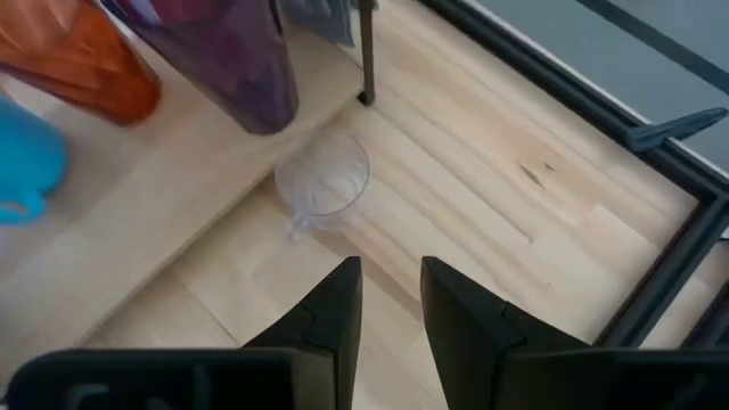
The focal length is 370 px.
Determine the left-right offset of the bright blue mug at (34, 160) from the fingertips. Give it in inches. About 11.2 inches left.
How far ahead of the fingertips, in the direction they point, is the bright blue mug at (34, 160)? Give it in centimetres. The bright blue mug at (34, 160) is 20.4 centimetres ahead.
